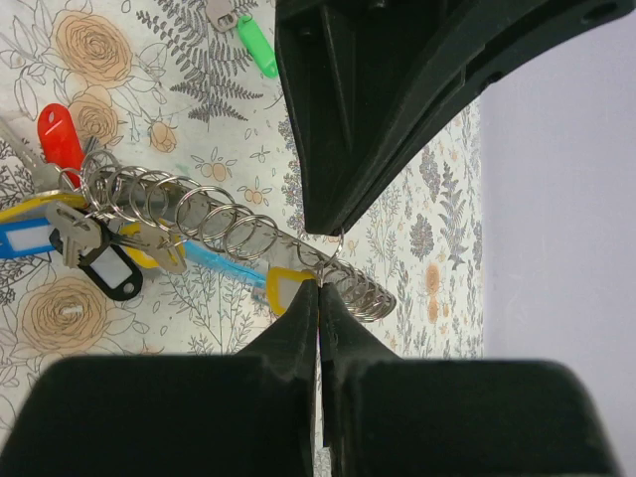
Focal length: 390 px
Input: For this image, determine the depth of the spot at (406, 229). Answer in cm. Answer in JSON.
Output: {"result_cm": 45.9}
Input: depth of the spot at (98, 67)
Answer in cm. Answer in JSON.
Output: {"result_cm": 21.4}
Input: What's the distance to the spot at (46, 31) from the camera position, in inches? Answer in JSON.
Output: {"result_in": 7.7}
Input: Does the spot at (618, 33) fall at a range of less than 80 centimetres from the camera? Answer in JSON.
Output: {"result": true}
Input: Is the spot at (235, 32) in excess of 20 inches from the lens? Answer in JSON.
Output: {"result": false}
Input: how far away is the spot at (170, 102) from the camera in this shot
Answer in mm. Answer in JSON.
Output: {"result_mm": 245}
